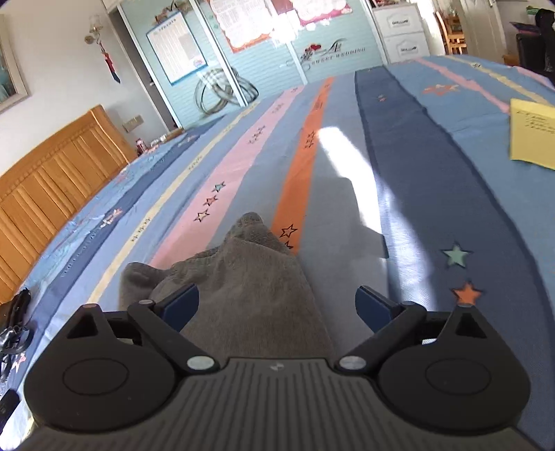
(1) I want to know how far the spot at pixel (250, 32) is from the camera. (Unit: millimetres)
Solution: Seen from the camera, the spot at pixel (250, 32) lies at a depth of 1716 millimetres.
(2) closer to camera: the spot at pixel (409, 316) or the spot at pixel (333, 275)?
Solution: Measured from the camera, the closer of the spot at pixel (409, 316) and the spot at pixel (333, 275) is the spot at pixel (409, 316).
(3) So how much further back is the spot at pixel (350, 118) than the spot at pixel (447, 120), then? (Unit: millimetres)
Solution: The front-to-back separation from the spot at pixel (447, 120) back to the spot at pixel (350, 118) is 179 millimetres.
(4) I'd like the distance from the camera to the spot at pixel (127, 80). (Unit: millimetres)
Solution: The spot at pixel (127, 80) is at a depth of 1832 millimetres.
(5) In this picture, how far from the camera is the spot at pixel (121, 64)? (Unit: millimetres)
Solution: The distance between the lens and the spot at pixel (121, 64) is 1732 millimetres.
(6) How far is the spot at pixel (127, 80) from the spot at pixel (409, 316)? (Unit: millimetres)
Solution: Taking depth into account, the spot at pixel (127, 80) and the spot at pixel (409, 316) are 2667 millimetres apart.
